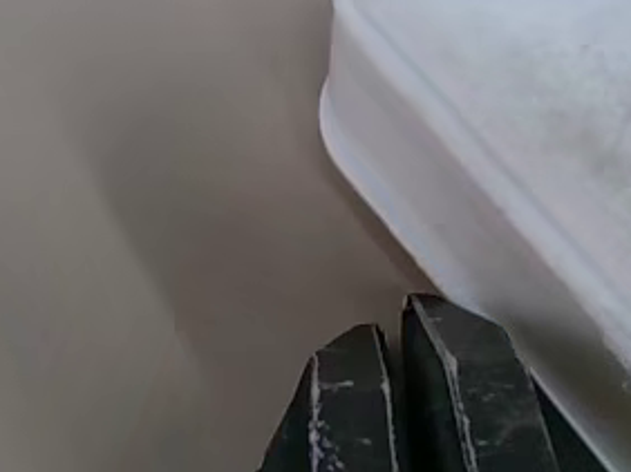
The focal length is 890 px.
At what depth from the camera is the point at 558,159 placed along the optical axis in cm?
8.5

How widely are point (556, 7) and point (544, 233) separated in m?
0.028

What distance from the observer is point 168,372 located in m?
0.116

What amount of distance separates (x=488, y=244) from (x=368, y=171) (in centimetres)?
2.8

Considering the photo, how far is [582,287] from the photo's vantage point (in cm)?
7.8

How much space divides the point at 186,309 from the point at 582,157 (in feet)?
0.196

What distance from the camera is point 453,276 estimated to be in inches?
3.78

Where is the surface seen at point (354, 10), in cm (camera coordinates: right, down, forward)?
(0.4, -2.5, 9.9)

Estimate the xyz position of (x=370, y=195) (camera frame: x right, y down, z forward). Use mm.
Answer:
(7, -5, 117)

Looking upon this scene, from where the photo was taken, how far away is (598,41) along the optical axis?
9.2 centimetres

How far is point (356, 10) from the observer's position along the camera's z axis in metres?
0.099

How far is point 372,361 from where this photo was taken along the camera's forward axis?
73mm

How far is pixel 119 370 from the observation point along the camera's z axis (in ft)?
0.385

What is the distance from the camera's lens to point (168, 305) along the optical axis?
0.402 feet

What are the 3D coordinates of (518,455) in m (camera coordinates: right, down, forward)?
(0.015, 0.016, 0.064)

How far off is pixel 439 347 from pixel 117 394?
5.7cm
